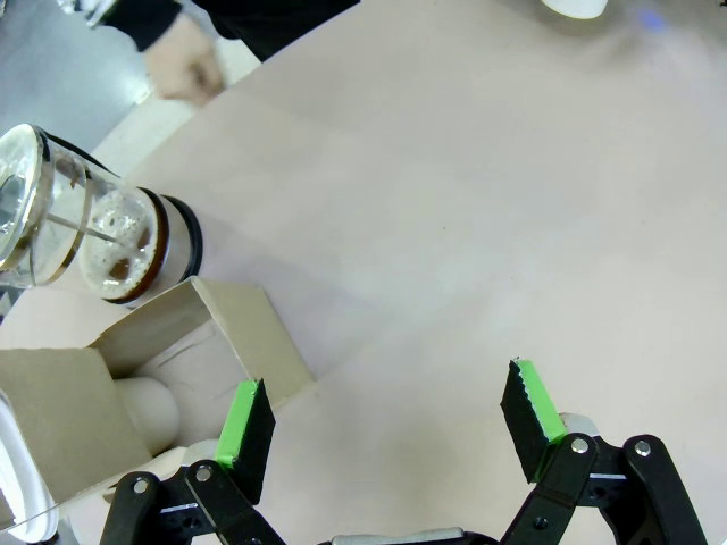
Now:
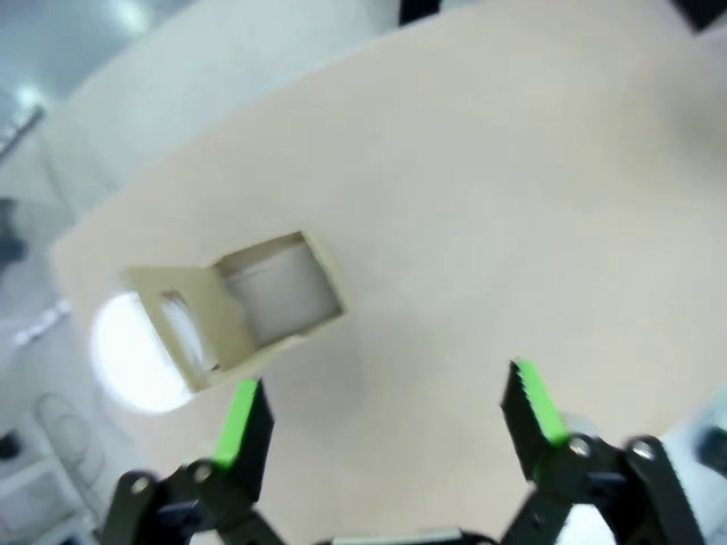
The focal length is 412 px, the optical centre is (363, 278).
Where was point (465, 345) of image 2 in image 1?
[484, 422]
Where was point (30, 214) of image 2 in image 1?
hidden
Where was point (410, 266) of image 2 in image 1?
[386, 315]
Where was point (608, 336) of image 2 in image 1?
[693, 369]
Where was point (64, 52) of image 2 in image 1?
[60, 135]
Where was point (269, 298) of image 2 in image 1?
[203, 380]
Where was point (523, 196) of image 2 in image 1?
[539, 186]
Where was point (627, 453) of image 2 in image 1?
on the gripper
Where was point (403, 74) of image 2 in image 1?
[346, 57]
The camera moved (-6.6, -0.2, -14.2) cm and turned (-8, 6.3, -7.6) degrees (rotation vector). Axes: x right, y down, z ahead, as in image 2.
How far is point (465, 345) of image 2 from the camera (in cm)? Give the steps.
Same point in image 1: (484, 422)
Lens distortion: too large to triangulate
Depth by eye ≈ 42.8 cm
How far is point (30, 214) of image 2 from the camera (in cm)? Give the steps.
Same point in image 1: hidden, so can't triangulate
Depth by eye ≈ 141.8 cm
